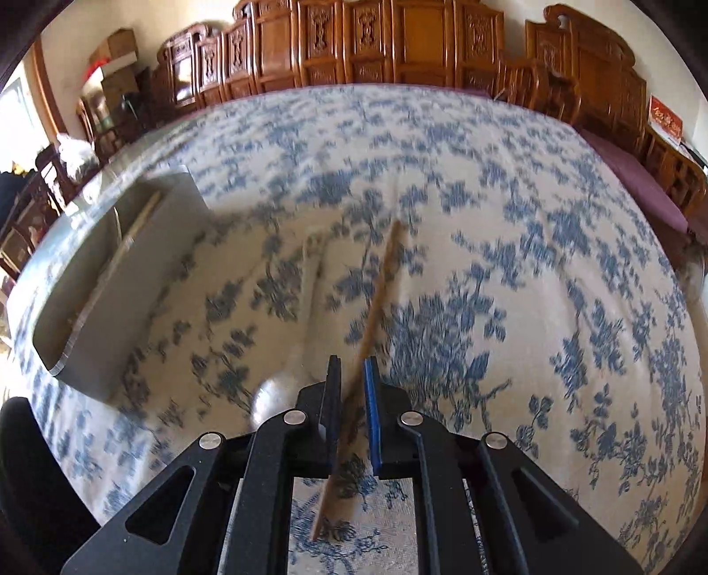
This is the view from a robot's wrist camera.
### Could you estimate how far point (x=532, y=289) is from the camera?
Approx. 15.5 centimeters

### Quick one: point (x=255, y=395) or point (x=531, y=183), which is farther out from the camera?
Point (x=531, y=183)

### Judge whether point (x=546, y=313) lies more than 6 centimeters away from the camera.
Yes

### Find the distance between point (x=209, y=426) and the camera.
Approx. 12.4 centimeters

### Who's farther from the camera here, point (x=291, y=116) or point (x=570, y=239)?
Point (x=291, y=116)

